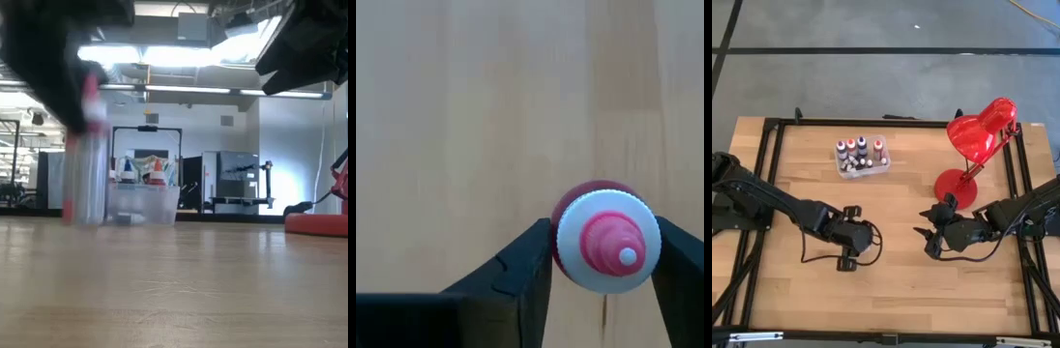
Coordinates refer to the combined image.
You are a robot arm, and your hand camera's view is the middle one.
**The small red food coloring bottle at pixel (x=591, y=193) is less than 18 cm from camera, true?**
yes

**distance camera the point at (x=482, y=191)
(in cm) Digits only.**
20.1

**Can you tell if the point at (x=580, y=31) is closer to the camera than the point at (x=535, y=275)?**
no

**Checking: how far is the point at (x=699, y=334) from my camera right now (cm)? Digits only.**
6.3

**Could you estimate how far the point at (x=437, y=106) is from the camera (cm)? Digits only.**
21.2

